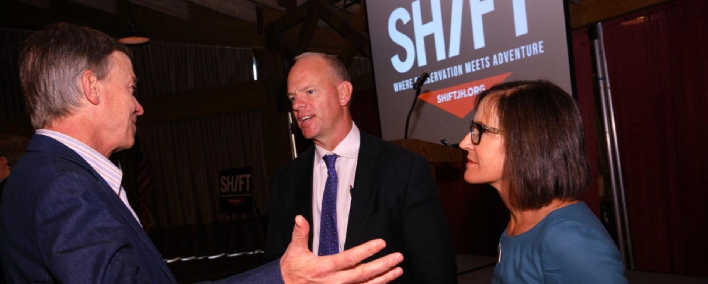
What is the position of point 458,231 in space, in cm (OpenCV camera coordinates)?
(138, 117, 684)

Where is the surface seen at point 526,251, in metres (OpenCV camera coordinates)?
(0.50, 0.32, 1.51)

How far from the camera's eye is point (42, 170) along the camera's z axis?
3.68 ft

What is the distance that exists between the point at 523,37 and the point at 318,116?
6.08 ft

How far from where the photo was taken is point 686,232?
185 inches

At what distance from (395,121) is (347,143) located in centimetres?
227

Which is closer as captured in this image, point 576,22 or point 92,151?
point 92,151

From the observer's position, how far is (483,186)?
6375 mm

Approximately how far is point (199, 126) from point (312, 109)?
9.28 meters

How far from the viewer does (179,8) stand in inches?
370

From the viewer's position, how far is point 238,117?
35.8ft

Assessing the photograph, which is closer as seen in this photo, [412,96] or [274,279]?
[274,279]

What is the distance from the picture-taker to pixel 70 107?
129 cm

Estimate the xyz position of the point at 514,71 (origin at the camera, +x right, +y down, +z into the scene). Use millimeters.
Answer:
(1106, -490, 3592)

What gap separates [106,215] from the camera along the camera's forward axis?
42.9 inches

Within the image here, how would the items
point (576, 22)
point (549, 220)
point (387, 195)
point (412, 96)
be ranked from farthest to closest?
point (576, 22), point (412, 96), point (387, 195), point (549, 220)

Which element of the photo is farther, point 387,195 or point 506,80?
point 506,80

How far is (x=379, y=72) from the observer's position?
15.7 ft

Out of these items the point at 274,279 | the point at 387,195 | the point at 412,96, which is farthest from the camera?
the point at 412,96

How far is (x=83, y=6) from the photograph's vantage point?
28.9 feet

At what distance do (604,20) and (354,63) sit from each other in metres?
6.16

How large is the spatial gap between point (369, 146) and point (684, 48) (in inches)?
145

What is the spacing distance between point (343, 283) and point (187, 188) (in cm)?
1083
